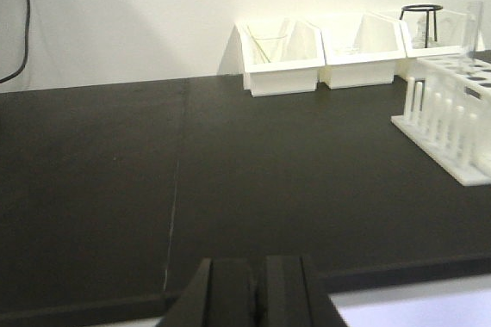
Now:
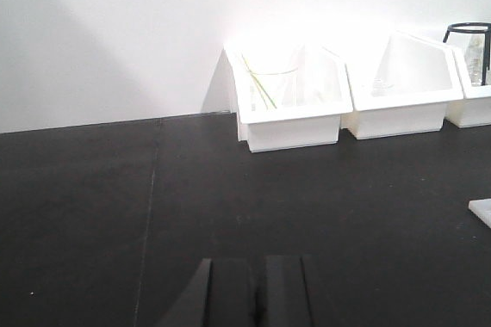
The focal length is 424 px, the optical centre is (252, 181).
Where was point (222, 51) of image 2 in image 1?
[234, 26]
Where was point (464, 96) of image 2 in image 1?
[406, 56]
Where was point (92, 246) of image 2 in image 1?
[148, 141]
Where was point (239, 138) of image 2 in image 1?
[245, 88]
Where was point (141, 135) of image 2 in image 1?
[173, 88]
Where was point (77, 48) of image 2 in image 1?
[127, 23]
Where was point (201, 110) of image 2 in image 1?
[218, 72]
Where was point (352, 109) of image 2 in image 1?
[324, 64]
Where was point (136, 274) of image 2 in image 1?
[177, 152]
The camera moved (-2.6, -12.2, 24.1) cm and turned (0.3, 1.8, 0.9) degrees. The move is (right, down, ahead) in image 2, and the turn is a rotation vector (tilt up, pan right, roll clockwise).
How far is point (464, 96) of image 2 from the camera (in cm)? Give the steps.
In image 1: (406, 56)
Lens distortion: small
Without the rotation = (406, 56) rotated by (-0.3, -1.8, -0.9) degrees = (389, 57)
Disparity in x = 389 − 464 = -75 px
Pixels from centre = 389 − 252 = 137 px
Depth = (focal length × move right − pixels from centre × move ahead) / disparity = (424 × (-2.6) − 137 × 24.1) / (-75) = (-1102.4 − 3301.7) / (-75) = -4404.1 / (-75) = 58.7 cm
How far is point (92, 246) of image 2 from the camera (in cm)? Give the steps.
In image 1: (148, 141)
Lens distortion: small
Without the rotation = (148, 141) rotated by (-0.3, -1.8, -0.9) degrees = (133, 145)
Disparity in y = 145 − 246 = -101 px
Pixels from centre = 145 − 181 = -36 px
Depth = (focal length × move down − pixels from centre × move ahead) / disparity = (424 × (-12.2) − (-36) × 24.1) / (-101) = (-5172.8 − (-867.6)) / (-101) = -4305.2 / (-101) = 42.6 cm
